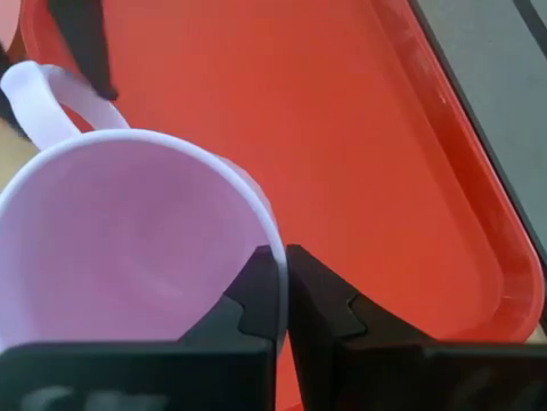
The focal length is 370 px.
1. Pixel <13, 196> nearer to the lens than pixel <356, 233>?
yes
2. Pick the farther one: pixel <282, 54> or pixel <112, 176>.
pixel <282, 54>
3. What's the distance to pixel <139, 172> from the camera position, in millimetres?
127
4. Straight-line distance, pixel <139, 172> to pixel <112, 176>, in millimetres?
10
5. Report the depth value at pixel <413, 242>. Answer in millimetres.
341
6. Distance of pixel <148, 62> from the lens, in millimetres?
331
7. What is the Euclidean distance between pixel <13, 196> and pixel <148, 62>, in millimetres?
274
